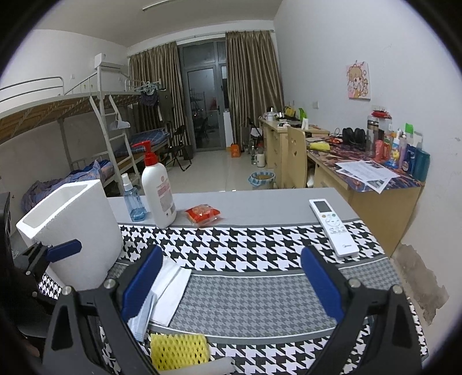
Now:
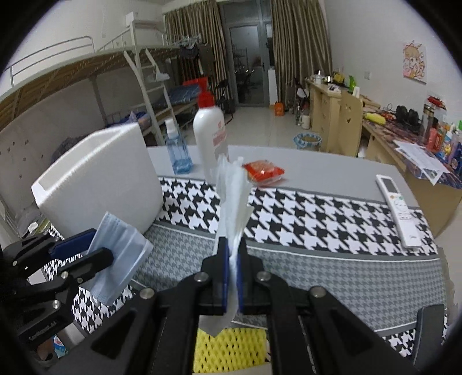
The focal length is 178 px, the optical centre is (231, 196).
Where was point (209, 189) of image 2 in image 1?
[159, 232]
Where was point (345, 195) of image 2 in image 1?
[275, 224]
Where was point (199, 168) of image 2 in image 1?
[151, 215]
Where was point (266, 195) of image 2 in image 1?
[204, 233]
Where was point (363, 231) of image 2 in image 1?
[293, 251]
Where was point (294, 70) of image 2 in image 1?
[248, 110]
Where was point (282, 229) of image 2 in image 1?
[217, 259]
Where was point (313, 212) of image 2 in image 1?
[244, 242]
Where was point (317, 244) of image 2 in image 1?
[247, 267]
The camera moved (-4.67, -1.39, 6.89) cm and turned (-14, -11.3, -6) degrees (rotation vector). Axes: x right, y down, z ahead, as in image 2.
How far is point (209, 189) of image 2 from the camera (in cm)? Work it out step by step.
Match in image 1: (159, 232)
Lens distortion: too large to triangulate
Estimated depth ≈ 34.0 cm
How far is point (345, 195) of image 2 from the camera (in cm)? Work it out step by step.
Match in image 1: (275, 224)
Lens distortion: too large to triangulate
Estimated depth ≈ 28.5 cm
